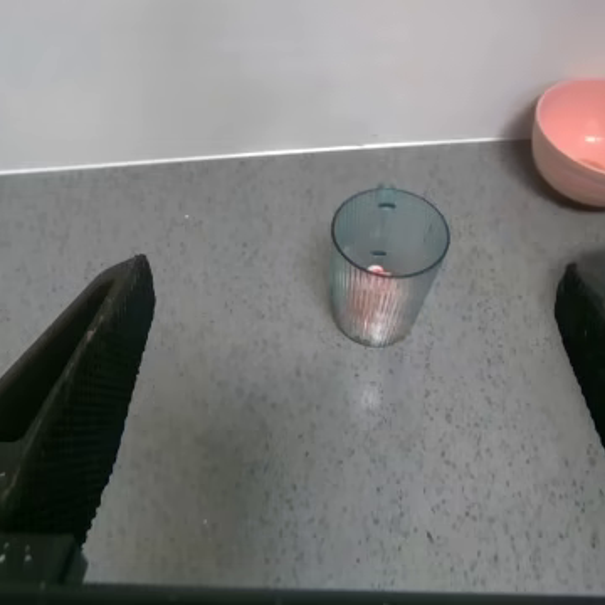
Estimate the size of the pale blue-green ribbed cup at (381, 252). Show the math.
Real size ≈ 12.1 cm
Endpoints: (345, 332), (409, 193)
Size in pixels = sqrt((409 - 345)^2 + (332 - 193)^2) = 153 px
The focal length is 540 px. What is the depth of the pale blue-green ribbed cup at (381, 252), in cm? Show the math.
Distance from the camera = focal length * real size / size in pixels = 540 * 12.1 / 153 = 42.7 cm
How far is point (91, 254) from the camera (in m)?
0.51
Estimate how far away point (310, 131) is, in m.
0.57
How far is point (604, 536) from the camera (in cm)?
37.2
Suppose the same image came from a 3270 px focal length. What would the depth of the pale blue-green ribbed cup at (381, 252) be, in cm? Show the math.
Distance from the camera = focal length * real size / size in pixels = 3270 * 12.1 / 153 = 258.6 cm
